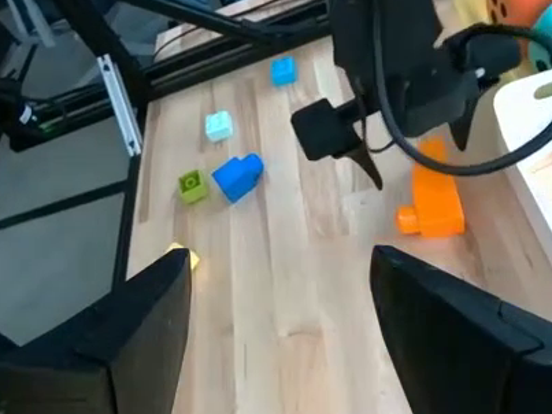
Q: If you numbered the green block located at (191,183) and the orange building block located at (432,218) from left to right, which would get number 1: the green block located at (191,183) or the orange building block located at (432,218)?
A: The green block
Q: If the robot pushed the blue block located at (237,176) sideways toward the orange building block located at (432,218), would it push to the left or right, as seen by the camera?
A: Right
Q: Viewed in portrait after a clockwise quarter-turn, does the green block located at (191,183) lie toward the top or bottom?
A: Top
